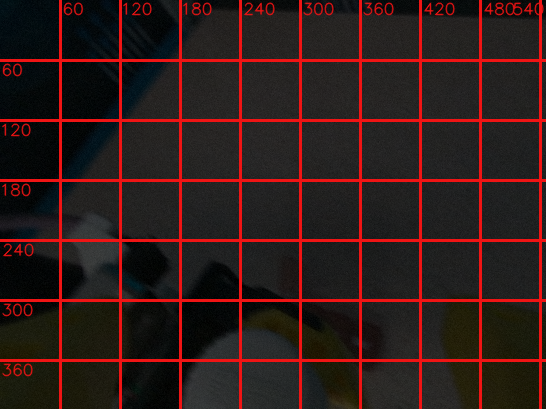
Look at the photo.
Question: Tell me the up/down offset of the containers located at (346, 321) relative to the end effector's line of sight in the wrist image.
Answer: 23.4cm down

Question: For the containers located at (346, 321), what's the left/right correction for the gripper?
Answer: 6.1cm right

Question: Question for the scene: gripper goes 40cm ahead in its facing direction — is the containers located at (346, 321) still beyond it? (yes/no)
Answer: no

